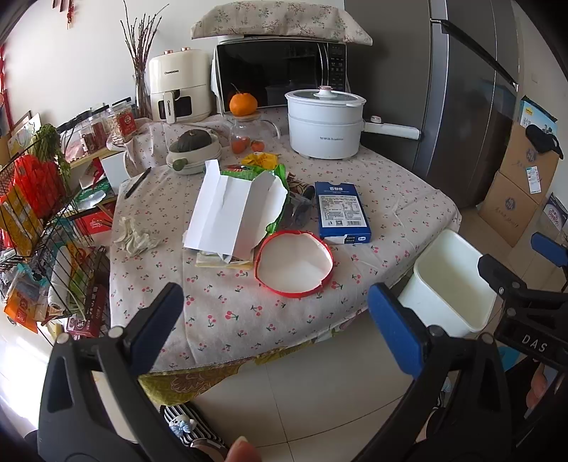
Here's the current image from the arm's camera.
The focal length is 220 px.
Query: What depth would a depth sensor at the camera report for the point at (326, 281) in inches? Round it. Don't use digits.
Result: twelve inches
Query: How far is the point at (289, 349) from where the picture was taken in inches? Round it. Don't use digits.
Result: twelve inches
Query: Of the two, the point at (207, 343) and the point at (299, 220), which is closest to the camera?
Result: the point at (207, 343)
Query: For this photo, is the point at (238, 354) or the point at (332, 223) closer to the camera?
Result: the point at (238, 354)
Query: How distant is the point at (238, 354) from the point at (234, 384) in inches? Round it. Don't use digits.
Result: eleven inches
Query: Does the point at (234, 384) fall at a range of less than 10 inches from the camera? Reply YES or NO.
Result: NO
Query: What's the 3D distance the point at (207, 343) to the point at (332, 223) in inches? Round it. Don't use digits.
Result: eleven inches
